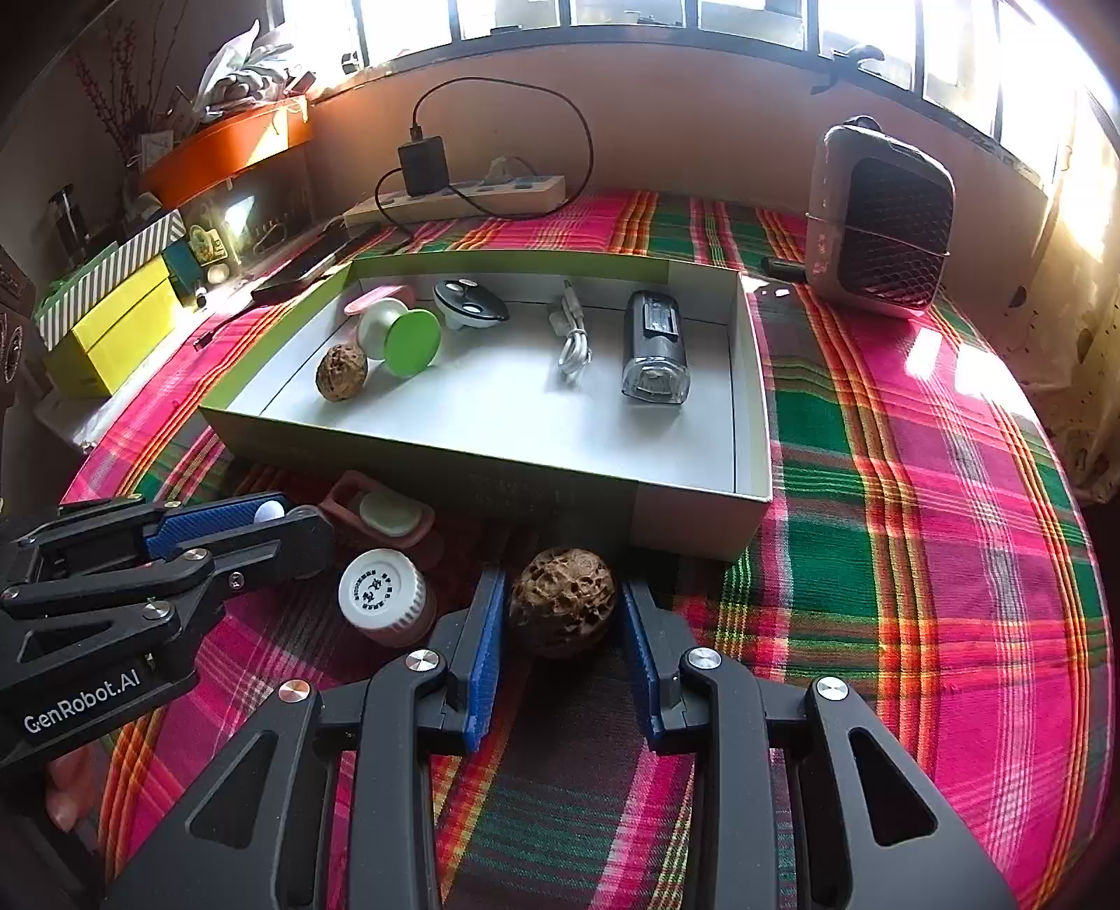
In terms of the image's left and right, which way does the walnut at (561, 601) go to reach the small heater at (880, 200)?
[A] right
[B] left
[A]

If the robot picked up the shallow green-rimmed box at (488, 434), which way would it have to carry it in the image to reach the walnut, down or up?
[A] down
[B] up
[A]

Which horizontal direction does the walnut take toward the white bottle cap at (386, 601) in this image, right or left?
[A] right
[B] left
[B]

to bring the walnut to the small heater, closer to camera or farther from camera?
[A] farther
[B] closer
[A]

Using the wrist camera's axes, express the position of the small heater at (880, 200) relative to the shallow green-rimmed box at (488, 434) as left/right, up/down and forward/back distances.
[A] 22.9 centimeters to the left; 15.2 centimeters up; 0.6 centimeters back
[B] 22.9 centimeters to the left; 15.2 centimeters down; 0.6 centimeters back
[C] 22.9 centimeters to the right; 15.2 centimeters up; 0.6 centimeters back
[D] 22.9 centimeters to the right; 15.2 centimeters down; 0.6 centimeters back
[C]

